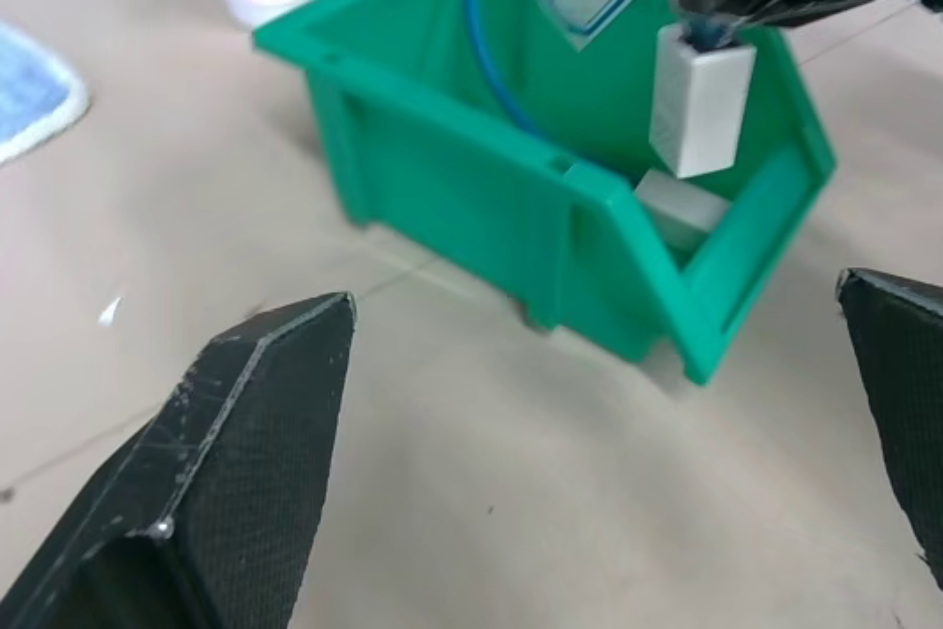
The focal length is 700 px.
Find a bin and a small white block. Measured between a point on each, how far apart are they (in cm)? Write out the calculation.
Bin: pixel (537, 215), depth ≈ 20.9 cm
Small white block: pixel (699, 87), depth ≈ 17.0 cm
Offset across the image ≈ 4.8 cm
Depth offset = 20.9 - 17.0 = 3.9 cm
Straight-line distance = sqrt(offset across the image^2 + depth offset^2) = sqrt(4.8^2 + 3.9^2) = 6.2 cm
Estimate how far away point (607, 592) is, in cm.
18.3
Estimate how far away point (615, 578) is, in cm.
18.6
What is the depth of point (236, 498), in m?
0.064
